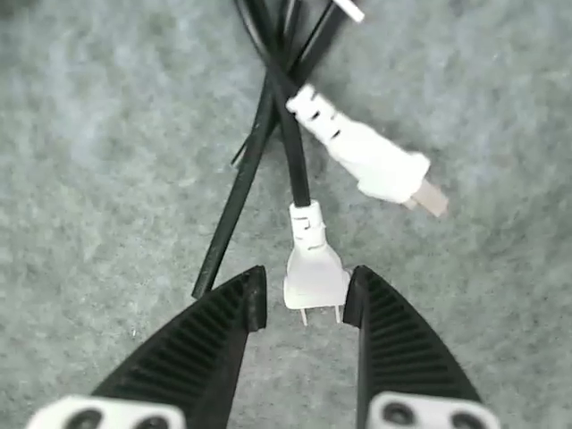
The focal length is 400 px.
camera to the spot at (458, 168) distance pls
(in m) 0.132m
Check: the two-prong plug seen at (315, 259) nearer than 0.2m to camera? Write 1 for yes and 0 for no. 1
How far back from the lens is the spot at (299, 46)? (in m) 0.115m
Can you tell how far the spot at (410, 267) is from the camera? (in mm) 151mm
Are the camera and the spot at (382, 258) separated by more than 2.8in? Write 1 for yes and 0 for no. 1
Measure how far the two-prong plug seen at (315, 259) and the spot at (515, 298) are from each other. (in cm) 8.3cm
